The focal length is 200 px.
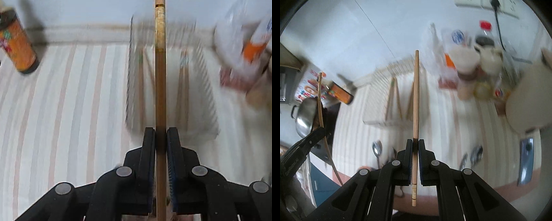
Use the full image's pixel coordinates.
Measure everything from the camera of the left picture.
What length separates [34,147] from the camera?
37.0 cm

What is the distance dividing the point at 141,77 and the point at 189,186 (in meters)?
0.383

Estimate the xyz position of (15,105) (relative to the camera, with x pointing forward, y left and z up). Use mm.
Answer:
(406, 288, 0)

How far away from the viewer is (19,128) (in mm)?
386

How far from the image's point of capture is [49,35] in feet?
1.506

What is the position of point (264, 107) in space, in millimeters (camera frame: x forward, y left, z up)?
(413, -315, -4)

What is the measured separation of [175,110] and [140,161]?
13.10 inches

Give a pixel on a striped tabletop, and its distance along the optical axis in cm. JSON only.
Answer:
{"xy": [55, 119], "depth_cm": 39.7}

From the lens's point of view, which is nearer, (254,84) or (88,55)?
(254,84)

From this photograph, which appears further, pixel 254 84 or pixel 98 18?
pixel 98 18

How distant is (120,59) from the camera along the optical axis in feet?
1.519

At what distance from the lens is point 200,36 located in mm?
455

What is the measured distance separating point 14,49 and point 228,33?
456 mm

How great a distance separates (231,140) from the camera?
1.256 ft

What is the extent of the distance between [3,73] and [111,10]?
33.8 centimetres

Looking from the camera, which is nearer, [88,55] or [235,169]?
[235,169]

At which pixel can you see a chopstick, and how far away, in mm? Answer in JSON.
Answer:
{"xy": [160, 62], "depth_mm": 127}

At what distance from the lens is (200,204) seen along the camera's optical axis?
0.218ft

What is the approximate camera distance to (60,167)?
35.8 centimetres
